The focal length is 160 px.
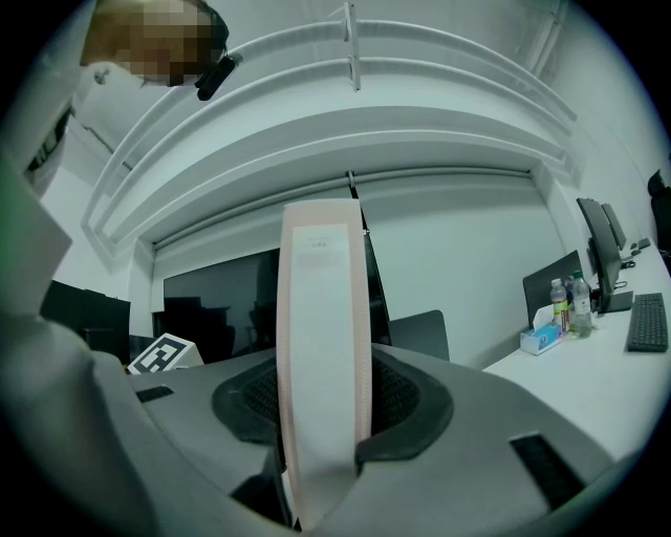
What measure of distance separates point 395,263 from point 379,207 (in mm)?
322

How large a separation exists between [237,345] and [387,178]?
1.028 metres

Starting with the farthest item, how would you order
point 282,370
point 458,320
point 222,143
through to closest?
point 222,143 → point 458,320 → point 282,370

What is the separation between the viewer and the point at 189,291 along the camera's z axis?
332 mm

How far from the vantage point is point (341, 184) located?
0.859m

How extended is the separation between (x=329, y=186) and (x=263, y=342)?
0.853 meters

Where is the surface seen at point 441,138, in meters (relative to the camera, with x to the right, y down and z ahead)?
(0.614, -0.713, 0.649)

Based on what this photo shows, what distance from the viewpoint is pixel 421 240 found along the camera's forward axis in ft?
2.383

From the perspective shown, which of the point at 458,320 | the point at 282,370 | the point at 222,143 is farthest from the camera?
the point at 222,143

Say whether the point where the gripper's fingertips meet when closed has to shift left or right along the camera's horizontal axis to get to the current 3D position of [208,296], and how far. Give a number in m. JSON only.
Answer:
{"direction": "left", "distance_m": 0.297}

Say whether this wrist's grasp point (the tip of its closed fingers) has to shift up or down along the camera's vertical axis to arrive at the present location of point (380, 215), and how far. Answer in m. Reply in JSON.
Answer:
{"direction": "up", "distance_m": 0.312}

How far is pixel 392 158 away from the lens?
769 millimetres

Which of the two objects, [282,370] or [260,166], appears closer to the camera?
[282,370]

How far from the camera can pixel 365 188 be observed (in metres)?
0.849

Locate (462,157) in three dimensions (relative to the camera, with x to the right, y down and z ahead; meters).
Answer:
(0.842, -0.696, 0.739)

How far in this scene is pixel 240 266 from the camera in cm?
33.0

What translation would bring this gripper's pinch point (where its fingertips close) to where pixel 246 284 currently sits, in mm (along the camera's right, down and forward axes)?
(-180, -10, 211)

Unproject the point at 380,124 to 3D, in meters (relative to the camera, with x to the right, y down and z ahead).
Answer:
(0.272, -0.820, 0.724)

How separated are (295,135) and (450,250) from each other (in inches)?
41.05

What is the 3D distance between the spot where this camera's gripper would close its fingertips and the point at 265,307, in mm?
234

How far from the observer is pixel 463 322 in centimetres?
59.5

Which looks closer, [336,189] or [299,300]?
[299,300]

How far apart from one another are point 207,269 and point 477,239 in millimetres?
1174

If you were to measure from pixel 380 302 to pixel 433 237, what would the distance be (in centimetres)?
64.3

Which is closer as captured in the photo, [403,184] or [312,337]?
[312,337]

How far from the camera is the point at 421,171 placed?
2.668 feet

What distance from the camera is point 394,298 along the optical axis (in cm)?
67.8
